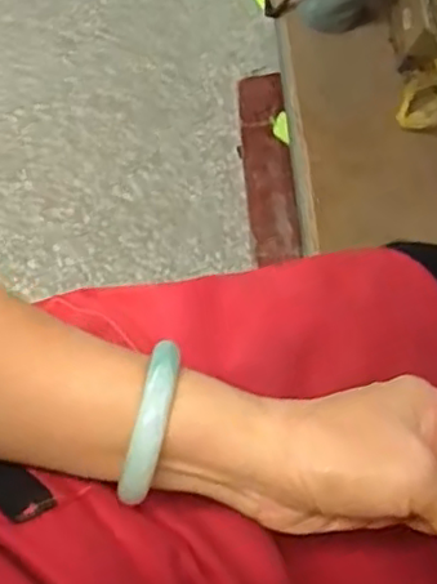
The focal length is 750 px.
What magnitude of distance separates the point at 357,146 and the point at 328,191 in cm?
7.8

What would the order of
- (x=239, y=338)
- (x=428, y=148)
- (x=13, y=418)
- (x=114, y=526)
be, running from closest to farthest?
(x=13, y=418) < (x=114, y=526) < (x=239, y=338) < (x=428, y=148)

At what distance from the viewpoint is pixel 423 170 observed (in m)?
1.05

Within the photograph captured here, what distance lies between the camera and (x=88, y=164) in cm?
115.7

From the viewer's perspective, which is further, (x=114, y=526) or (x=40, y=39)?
(x=40, y=39)

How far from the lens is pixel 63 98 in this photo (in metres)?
1.17

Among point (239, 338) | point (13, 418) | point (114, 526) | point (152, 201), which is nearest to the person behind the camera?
point (13, 418)

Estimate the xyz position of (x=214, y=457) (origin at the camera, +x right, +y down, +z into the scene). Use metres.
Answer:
(-0.002, 0.067, 0.311)

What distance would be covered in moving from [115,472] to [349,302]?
202 mm

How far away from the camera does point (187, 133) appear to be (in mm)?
1169

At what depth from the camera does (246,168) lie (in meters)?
1.16

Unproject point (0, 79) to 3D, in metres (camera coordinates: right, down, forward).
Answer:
(-0.359, -0.350, 1.183)

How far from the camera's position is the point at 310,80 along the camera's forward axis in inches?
42.21

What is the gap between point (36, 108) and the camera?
3.841ft

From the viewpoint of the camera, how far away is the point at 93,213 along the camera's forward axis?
1121mm

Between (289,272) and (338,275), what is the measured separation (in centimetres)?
3.2

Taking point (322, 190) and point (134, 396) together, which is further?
point (322, 190)

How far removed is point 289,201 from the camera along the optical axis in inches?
45.35

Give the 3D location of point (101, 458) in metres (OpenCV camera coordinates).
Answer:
(-0.049, 0.069, 0.316)

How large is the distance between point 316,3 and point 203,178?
1.027ft

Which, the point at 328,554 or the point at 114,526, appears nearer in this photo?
the point at 114,526

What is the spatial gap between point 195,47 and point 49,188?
0.34 m

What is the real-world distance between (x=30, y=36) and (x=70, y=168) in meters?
0.26
